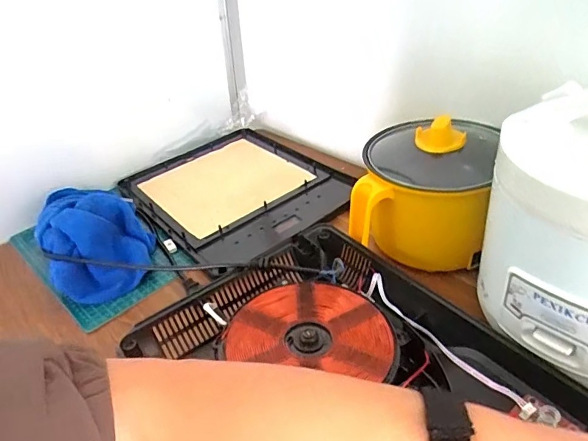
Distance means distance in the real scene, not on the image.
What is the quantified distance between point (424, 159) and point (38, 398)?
1.633ft

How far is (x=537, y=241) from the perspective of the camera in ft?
1.146

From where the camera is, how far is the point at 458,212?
465 mm

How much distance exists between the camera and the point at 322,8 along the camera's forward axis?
0.841 meters

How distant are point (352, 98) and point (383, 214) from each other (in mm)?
584

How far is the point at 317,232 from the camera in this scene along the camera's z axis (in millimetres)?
545

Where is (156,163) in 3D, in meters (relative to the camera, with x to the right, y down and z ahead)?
(-0.251, -0.105, 0.824)

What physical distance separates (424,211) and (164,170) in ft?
1.701

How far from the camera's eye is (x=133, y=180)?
0.803 meters

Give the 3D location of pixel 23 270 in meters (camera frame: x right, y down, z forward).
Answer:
(-0.397, 0.074, 0.663)

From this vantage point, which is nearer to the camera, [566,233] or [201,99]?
[566,233]

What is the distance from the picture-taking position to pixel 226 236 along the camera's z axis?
0.637 meters

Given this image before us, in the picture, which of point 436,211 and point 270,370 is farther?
point 436,211

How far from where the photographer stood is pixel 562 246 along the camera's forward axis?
0.322 metres

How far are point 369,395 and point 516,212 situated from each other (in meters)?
0.216

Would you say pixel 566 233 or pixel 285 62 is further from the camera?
pixel 285 62

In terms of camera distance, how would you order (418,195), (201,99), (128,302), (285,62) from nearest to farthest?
(418,195) → (128,302) → (201,99) → (285,62)

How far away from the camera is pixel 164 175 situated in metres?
0.798

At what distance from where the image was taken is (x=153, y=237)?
25.27 inches

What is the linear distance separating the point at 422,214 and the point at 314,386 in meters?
0.293

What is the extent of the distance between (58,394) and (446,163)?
502 mm

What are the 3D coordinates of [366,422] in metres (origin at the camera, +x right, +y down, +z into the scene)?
(0.036, 0.101, 0.225)

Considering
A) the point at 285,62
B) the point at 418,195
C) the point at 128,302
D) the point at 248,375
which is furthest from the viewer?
the point at 285,62
